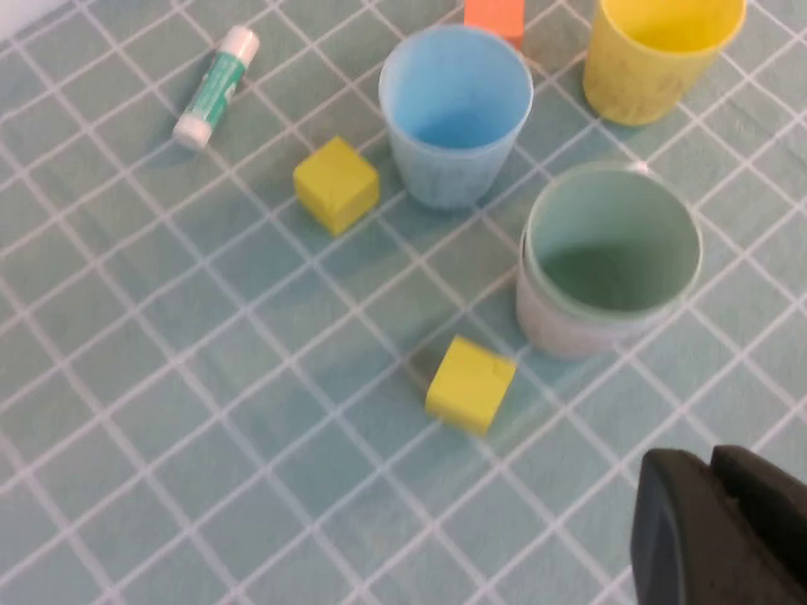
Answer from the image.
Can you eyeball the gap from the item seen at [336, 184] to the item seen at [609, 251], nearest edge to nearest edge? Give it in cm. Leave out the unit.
9.3

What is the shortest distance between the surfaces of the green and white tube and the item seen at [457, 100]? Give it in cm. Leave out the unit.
10.6

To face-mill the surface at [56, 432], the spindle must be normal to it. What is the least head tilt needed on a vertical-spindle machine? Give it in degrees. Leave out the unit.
0

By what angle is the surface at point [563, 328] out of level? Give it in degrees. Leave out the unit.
83

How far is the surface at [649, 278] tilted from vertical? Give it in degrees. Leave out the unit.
6

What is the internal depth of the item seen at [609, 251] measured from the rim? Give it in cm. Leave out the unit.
9.4

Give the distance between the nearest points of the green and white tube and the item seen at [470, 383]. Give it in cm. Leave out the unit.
19.4

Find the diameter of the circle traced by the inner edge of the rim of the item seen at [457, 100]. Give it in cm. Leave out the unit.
7.1

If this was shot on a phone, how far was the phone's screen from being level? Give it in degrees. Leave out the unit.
21

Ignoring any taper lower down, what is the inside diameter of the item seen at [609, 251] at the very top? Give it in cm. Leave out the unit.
6.9

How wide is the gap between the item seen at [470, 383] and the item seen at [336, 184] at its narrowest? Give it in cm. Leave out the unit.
9.6

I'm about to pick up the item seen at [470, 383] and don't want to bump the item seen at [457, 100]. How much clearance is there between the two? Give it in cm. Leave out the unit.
8.0

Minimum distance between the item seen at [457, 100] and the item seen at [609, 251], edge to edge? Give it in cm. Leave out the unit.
3.6

